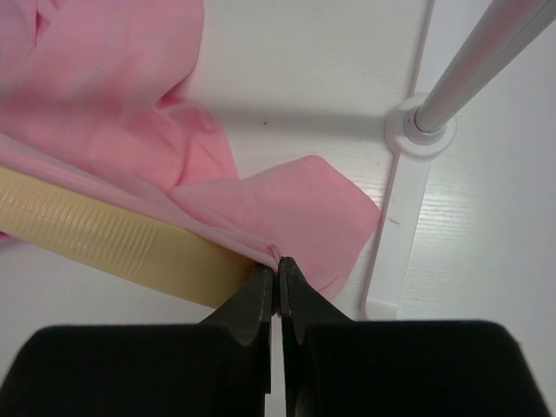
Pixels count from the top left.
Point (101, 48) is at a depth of thirty-two centimetres.
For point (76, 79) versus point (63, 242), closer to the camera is point (63, 242).
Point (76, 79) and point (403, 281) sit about thirty-six centimetres from each other.
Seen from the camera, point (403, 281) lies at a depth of thirty centimetres.
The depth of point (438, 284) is thirty-two centimetres.
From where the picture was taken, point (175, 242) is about twelve centimetres away.
